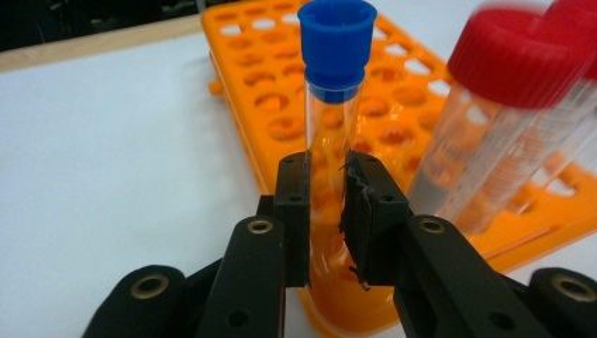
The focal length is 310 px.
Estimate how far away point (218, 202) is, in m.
0.177
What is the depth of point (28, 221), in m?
0.171
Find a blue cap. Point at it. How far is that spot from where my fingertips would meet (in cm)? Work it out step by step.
Where the fingertips would meet: pixel (324, 189), depth: about 11.4 cm
Blue cap: pixel (349, 48), depth: about 5.3 cm
Ahead = object depth - fingertip depth = 5.3 - 11.4 = -6.1 cm
Right of the fingertips: about -0.1 cm
Down from the fingertips: about -2.8 cm
Straight-line distance = sqrt(ahead^2 + right^2 + down^2) = sqrt((-6.1)^2 + (-0.1)^2 + (-2.8)^2) = 6.7 cm
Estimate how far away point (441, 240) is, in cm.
6.5
